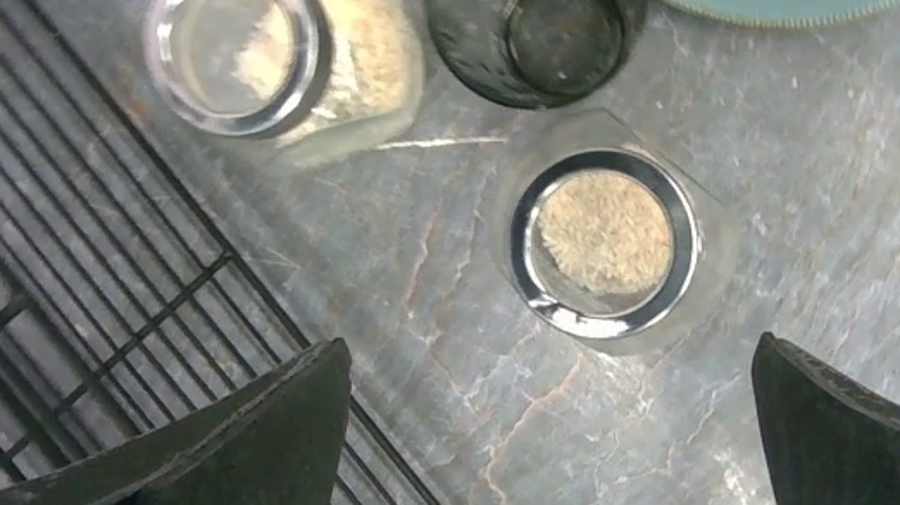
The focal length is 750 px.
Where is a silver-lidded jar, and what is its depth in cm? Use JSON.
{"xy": [283, 50], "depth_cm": 27.2}
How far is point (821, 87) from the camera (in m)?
0.344
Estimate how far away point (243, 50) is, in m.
0.274
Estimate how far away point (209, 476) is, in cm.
8.6
